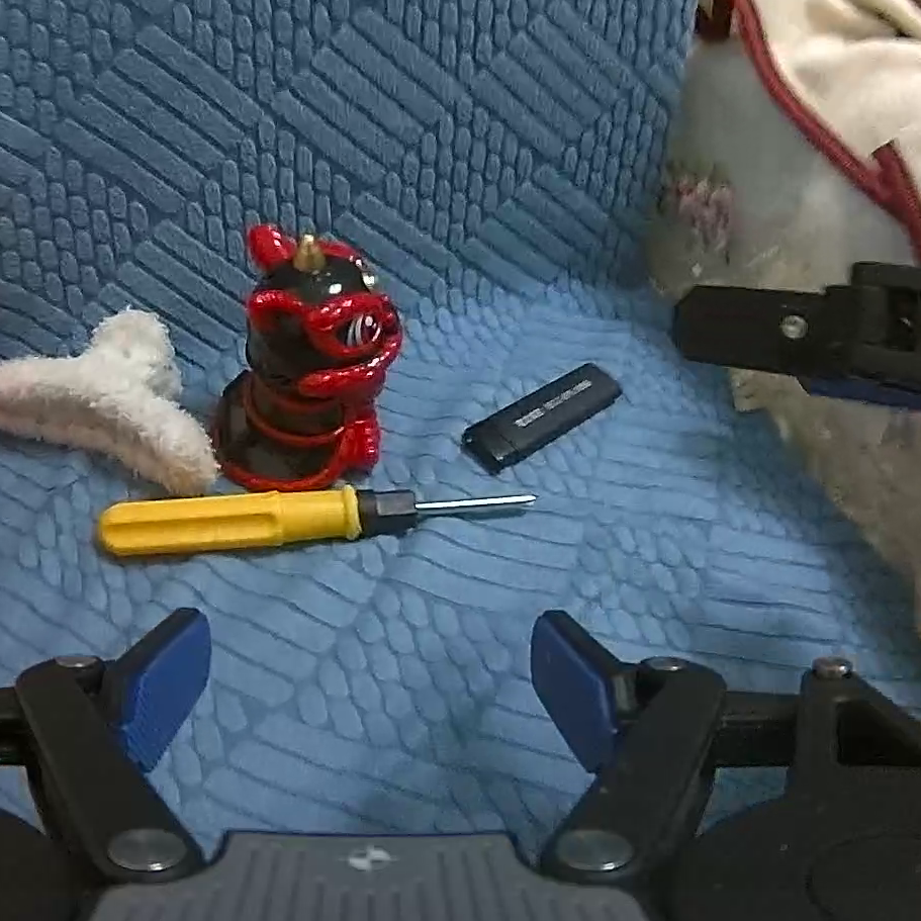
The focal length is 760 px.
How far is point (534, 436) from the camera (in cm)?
32.0
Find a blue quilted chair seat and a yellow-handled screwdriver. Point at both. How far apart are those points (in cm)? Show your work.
Blue quilted chair seat: pixel (404, 34), depth ~ 29.3 cm
Yellow-handled screwdriver: pixel (275, 519), depth ~ 27.0 cm
Gap in the image plane ~ 21.0 cm
Depth gap = 29.3 - 27.0 = 2.3 cm
Straight-line distance = sqrt(gap in the image plane**2 + depth gap**2) = sqrt(21.0**2 + 2.3**2) = 21.1 cm
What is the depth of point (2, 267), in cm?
29.3
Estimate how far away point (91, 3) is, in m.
0.242
